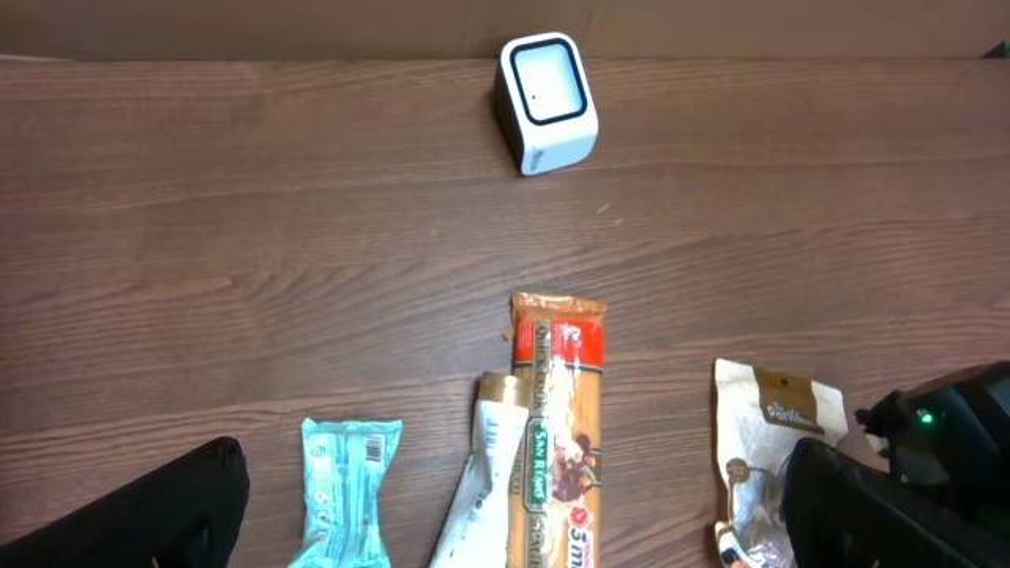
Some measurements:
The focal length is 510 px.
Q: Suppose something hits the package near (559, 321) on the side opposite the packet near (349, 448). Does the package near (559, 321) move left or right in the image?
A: left
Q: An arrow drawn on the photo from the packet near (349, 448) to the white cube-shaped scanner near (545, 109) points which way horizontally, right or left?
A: right
